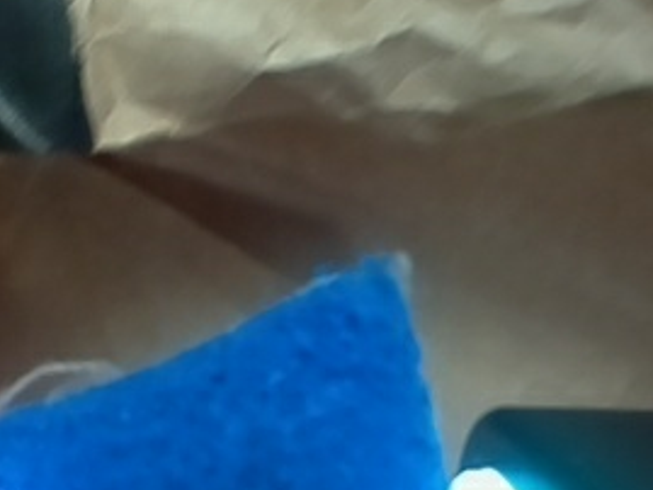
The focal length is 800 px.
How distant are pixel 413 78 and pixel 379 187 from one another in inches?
3.45

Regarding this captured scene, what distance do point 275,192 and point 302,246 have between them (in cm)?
1.4

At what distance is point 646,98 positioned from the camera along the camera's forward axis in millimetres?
94

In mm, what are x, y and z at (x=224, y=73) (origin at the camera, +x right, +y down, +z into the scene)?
(-11, -20, 91)

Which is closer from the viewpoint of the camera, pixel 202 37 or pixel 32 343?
pixel 202 37

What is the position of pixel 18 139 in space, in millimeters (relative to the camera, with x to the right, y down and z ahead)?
(-35, -12, 87)

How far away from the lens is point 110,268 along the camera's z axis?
7.32 inches

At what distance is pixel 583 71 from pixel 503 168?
7.4 cm

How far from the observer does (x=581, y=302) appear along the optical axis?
178 millimetres

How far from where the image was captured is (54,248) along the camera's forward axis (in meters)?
0.188

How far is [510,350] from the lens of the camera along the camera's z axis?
182 millimetres

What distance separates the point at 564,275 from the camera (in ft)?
0.580

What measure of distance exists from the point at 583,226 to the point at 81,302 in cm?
11.1

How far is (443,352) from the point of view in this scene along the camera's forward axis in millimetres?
183

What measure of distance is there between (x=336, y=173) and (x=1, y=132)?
102 millimetres

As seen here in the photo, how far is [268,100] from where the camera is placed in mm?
93

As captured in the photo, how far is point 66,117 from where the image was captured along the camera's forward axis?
0.293ft

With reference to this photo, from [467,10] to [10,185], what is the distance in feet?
0.447

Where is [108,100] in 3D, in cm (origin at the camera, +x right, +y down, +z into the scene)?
(-2.5, -1.7, 9.1)

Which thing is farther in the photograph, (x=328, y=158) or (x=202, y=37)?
(x=328, y=158)

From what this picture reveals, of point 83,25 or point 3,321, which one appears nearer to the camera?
point 83,25
